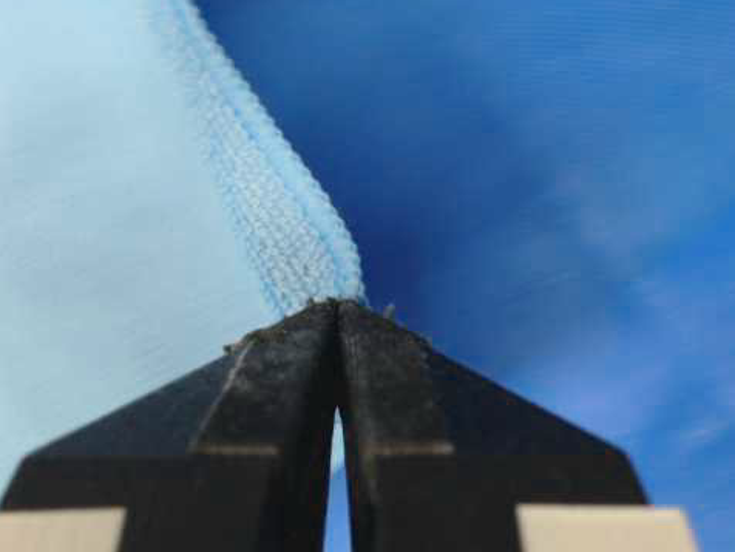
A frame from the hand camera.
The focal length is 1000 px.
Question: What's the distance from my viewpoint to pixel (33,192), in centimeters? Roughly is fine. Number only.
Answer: 23

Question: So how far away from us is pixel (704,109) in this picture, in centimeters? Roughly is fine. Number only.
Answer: 23

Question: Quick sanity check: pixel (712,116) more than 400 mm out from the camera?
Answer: no

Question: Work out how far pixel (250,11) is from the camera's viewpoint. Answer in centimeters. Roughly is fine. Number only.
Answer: 24

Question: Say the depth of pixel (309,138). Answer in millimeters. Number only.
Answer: 235

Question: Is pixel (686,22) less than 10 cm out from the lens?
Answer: no

